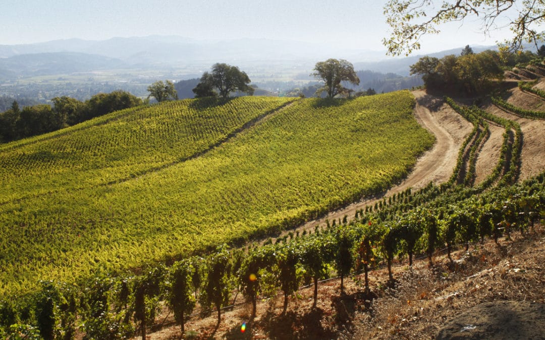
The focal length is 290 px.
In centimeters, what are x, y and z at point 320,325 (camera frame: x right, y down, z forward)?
(214, 693, 1290)

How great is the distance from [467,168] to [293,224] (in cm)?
2250

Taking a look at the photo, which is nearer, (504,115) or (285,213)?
(285,213)

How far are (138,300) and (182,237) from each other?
50.8 feet

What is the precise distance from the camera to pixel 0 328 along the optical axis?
966cm

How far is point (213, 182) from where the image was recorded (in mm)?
40719

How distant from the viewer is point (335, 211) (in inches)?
1275

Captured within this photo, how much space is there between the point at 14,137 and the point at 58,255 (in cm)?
5395

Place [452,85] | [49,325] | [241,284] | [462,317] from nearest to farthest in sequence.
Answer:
[462,317]
[49,325]
[241,284]
[452,85]

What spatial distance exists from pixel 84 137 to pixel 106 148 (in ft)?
24.0

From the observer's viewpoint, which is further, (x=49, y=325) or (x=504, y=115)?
(x=504, y=115)

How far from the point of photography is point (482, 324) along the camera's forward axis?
297 inches

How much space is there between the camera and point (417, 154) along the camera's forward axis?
140 ft

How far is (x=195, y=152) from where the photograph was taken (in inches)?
2044

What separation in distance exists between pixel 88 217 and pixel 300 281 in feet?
92.3

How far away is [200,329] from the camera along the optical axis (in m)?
14.2

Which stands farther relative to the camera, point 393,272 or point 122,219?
point 122,219

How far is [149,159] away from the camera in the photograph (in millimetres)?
49281

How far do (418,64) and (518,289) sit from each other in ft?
227

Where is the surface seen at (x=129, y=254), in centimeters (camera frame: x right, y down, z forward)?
(-1292, 761, 2620)

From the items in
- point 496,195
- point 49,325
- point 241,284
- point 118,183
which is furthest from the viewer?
point 118,183

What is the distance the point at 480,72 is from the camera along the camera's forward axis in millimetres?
57938

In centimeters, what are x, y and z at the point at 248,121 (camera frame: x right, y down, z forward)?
(-522, -1054, 6312)
